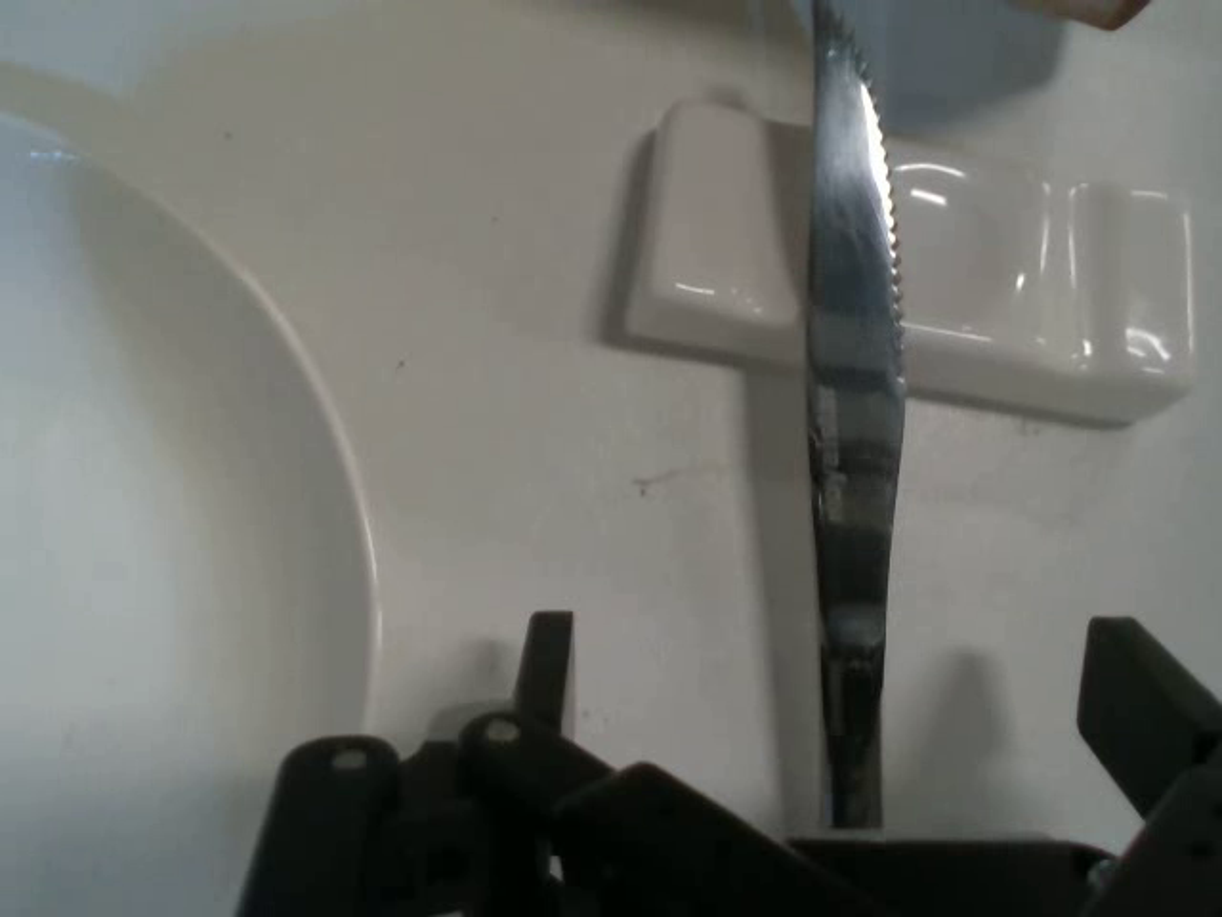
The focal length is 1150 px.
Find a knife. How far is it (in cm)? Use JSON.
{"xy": [854, 367], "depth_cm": 20.3}
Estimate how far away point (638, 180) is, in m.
0.227
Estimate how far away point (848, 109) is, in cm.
20.4
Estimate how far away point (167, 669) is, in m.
0.201
